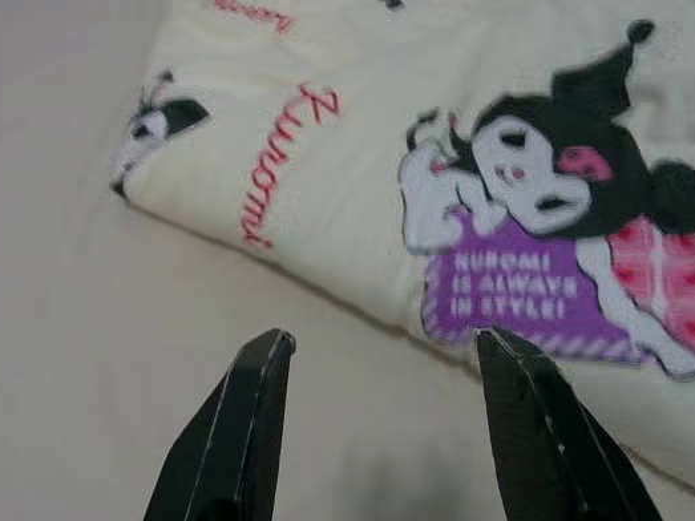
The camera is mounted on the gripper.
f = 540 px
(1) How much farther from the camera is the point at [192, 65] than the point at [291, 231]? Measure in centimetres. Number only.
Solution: 15.0
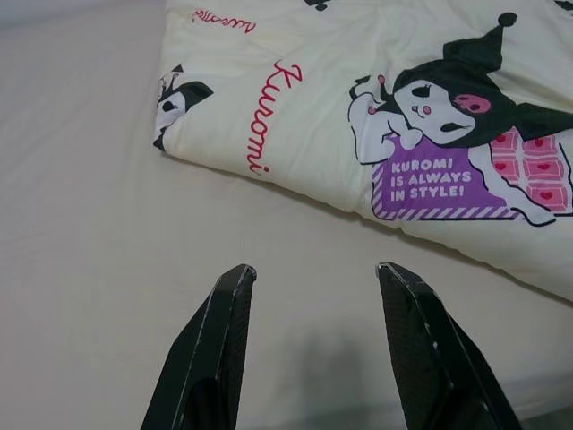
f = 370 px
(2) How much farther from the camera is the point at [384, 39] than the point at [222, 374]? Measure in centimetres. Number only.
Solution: 38.4
